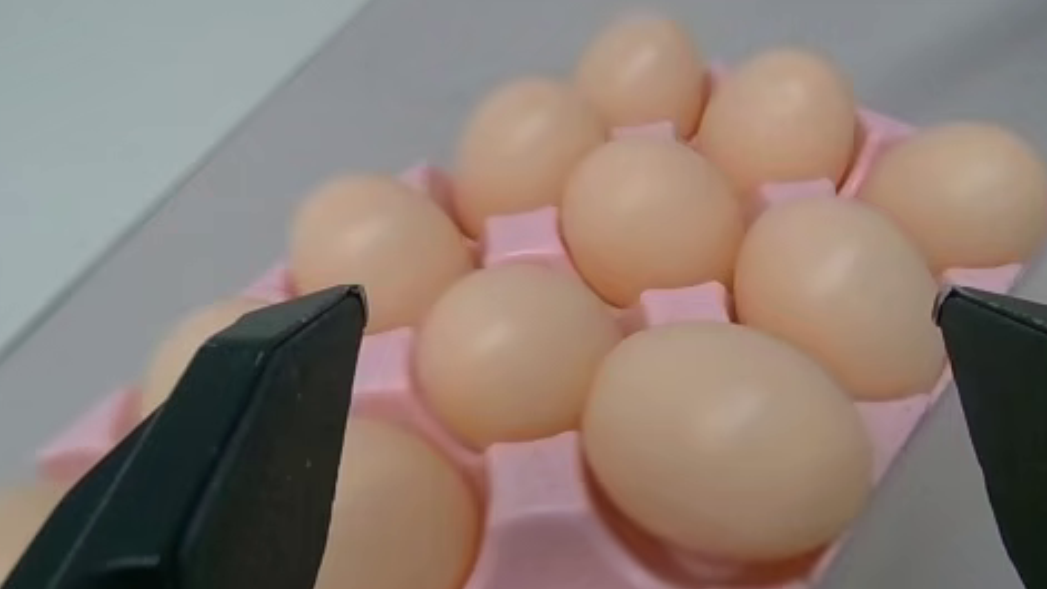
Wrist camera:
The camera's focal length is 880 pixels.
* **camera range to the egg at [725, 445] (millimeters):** 136
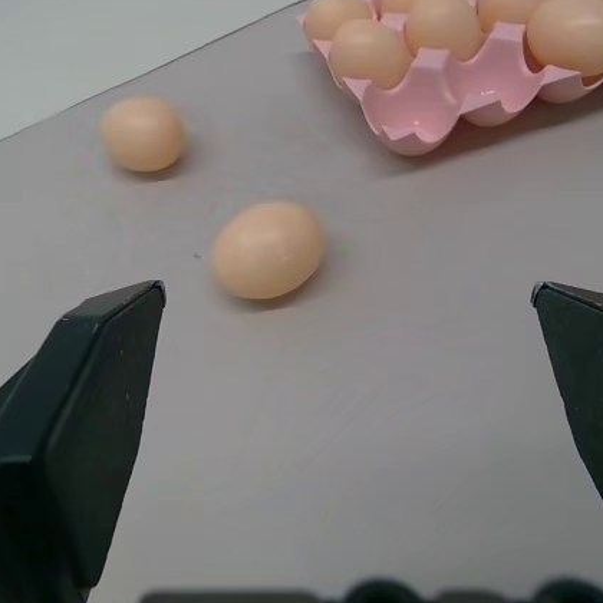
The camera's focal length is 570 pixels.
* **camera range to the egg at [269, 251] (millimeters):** 220
